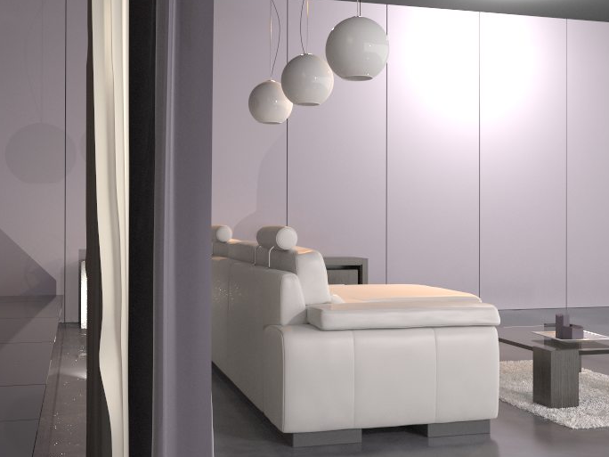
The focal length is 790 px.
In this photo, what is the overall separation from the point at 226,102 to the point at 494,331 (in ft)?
14.8

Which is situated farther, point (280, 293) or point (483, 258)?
point (483, 258)

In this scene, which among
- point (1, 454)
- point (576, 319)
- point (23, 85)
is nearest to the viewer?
point (1, 454)

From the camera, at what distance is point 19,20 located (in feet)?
22.0

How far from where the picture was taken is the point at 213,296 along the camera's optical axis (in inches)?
177

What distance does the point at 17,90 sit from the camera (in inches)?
265

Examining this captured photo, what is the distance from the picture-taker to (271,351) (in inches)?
125

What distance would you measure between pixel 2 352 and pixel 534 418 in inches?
93.7

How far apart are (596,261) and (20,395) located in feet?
23.0

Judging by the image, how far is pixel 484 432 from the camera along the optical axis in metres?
3.29

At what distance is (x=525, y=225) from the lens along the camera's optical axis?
809cm

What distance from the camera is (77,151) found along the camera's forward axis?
6862mm

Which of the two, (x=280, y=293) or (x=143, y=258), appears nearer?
(x=143, y=258)

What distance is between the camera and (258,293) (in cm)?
339

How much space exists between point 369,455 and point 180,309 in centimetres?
178

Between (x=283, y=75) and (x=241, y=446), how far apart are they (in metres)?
2.26

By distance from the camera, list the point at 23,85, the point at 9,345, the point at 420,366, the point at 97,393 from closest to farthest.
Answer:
the point at 97,393
the point at 420,366
the point at 9,345
the point at 23,85

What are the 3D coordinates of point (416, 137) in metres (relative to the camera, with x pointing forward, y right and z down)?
(7.75, 1.10, -0.89)

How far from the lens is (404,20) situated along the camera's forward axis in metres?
7.71

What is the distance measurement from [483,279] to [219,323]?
4.30 metres

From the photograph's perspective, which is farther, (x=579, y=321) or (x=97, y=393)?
(x=579, y=321)

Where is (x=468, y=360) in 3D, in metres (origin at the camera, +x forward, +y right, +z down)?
(3.23, 0.67, 0.54)

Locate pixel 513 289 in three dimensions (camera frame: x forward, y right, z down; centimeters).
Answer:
(805, 212, 62)
